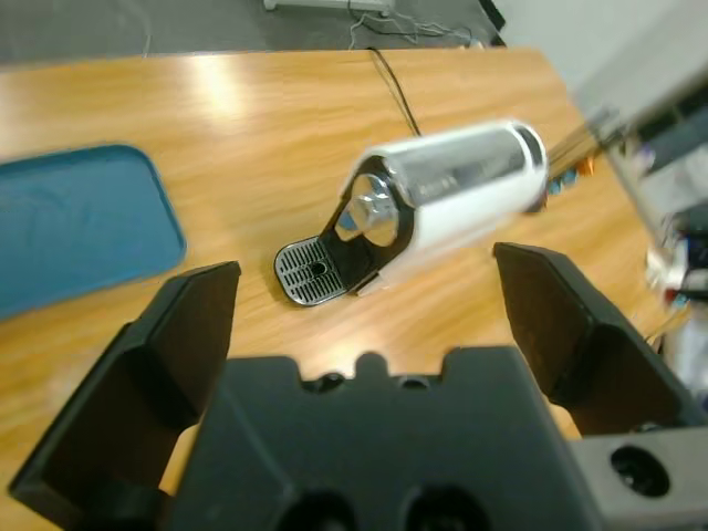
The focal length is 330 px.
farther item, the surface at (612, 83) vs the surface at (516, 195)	the surface at (612, 83)
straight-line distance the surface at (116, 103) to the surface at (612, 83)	97.9in
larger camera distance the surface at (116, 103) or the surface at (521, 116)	the surface at (521, 116)
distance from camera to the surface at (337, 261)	16.4in
